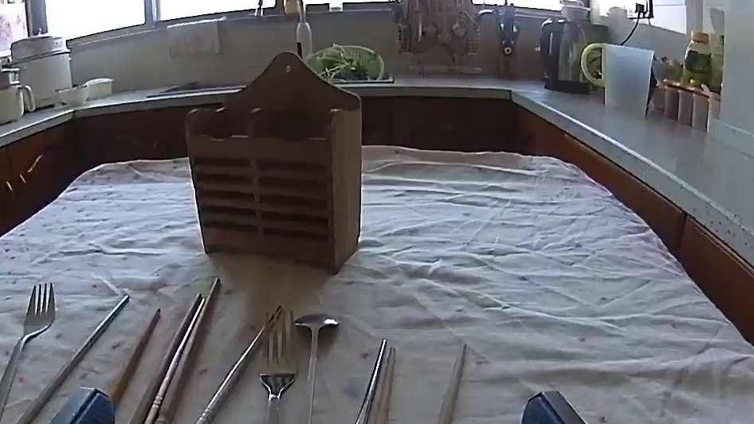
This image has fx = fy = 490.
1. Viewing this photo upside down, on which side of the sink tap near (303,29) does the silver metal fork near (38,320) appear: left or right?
Right.
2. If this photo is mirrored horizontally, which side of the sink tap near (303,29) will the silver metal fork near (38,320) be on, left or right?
Right.
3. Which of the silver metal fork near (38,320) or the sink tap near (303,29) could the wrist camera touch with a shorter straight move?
The silver metal fork.
